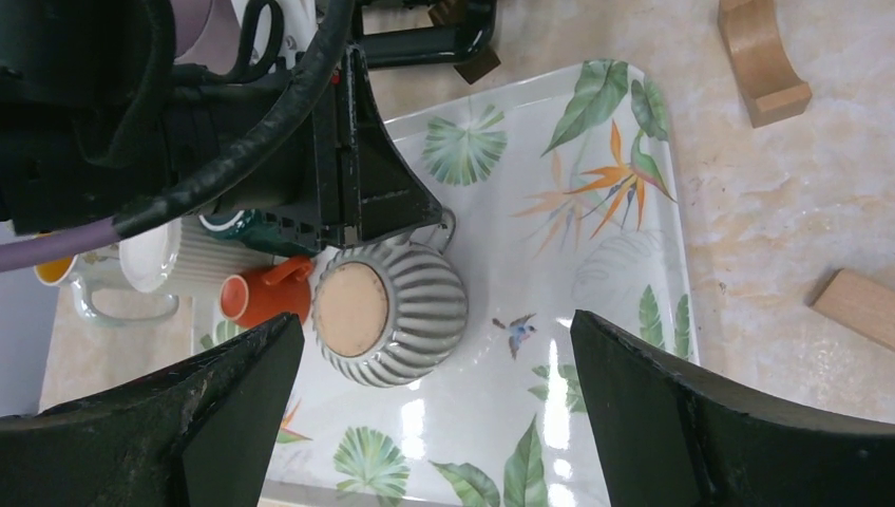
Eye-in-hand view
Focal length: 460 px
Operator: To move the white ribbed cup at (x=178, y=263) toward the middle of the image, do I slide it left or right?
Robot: right
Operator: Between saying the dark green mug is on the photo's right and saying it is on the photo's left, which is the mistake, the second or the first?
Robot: the first
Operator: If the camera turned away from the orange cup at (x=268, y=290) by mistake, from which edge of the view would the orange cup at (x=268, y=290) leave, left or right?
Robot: left
